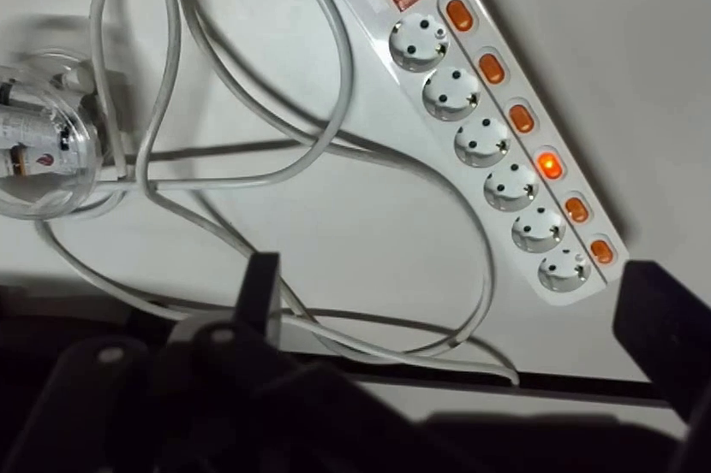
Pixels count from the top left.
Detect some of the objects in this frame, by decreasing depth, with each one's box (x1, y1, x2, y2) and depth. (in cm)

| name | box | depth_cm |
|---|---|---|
| white cable | [34, 221, 187, 322] | 55.8 |
| white cable | [64, 192, 126, 221] | 54.1 |

